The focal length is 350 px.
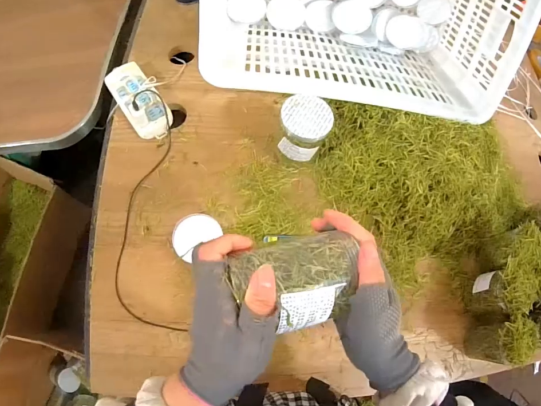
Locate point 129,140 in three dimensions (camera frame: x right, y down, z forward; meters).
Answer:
(-0.266, -0.123, 0.626)

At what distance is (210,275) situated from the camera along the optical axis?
0.899ft

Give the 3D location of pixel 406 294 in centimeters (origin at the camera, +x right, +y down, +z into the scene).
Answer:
(25.4, 16.6, 60.3)

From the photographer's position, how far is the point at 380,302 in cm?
28.1

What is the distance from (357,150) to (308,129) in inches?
4.89

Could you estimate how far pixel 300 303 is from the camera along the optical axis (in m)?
0.284

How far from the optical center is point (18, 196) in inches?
45.85

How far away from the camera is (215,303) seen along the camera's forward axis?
0.868 ft

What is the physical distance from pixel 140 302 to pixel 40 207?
0.932 metres

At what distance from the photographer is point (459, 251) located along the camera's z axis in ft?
2.078

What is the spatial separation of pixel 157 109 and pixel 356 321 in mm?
513

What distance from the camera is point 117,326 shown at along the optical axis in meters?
0.525

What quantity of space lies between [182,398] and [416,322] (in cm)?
47.1

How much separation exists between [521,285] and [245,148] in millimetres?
558

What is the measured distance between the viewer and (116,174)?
0.600m

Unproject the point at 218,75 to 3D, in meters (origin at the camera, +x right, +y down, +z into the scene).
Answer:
(-0.083, -0.210, 0.545)

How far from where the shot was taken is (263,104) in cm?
67.6

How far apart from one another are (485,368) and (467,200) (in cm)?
35.0
